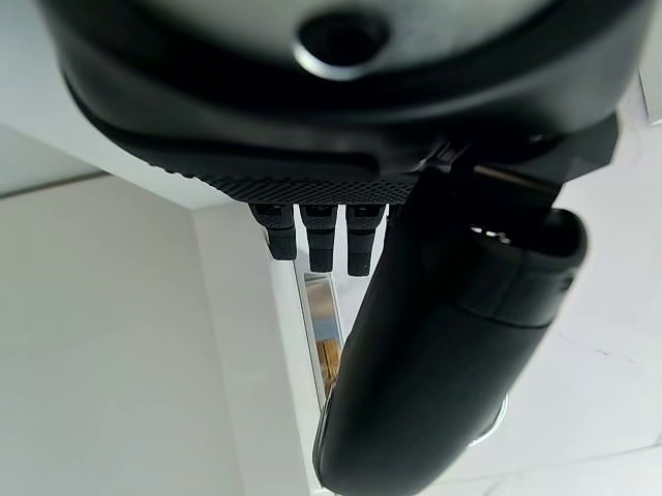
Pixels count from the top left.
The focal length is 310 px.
The spot at pixel (327,475) appears at a camera distance of 9.0cm.
The spot at pixel (410,249) appears at a camera distance of 6.1cm.
The spot at pixel (390,174) appears at a camera distance of 6.9cm.
